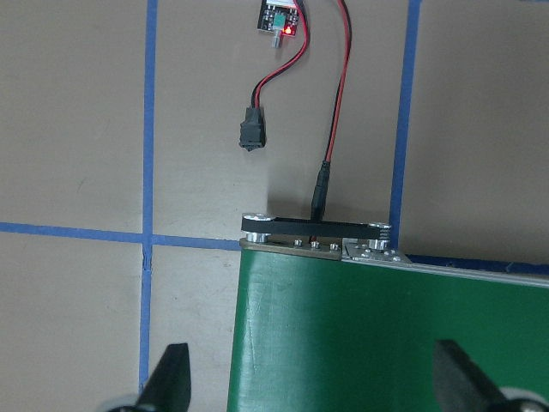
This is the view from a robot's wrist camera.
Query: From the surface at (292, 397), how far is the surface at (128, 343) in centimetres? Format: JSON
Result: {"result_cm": 18.9}
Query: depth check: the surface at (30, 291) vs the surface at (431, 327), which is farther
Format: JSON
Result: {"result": "surface at (30, 291)"}
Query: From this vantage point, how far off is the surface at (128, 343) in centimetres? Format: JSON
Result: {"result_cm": 41.1}
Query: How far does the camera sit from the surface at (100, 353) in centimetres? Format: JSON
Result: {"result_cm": 41.5}
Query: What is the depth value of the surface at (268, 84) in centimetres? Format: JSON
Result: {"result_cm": 37.1}
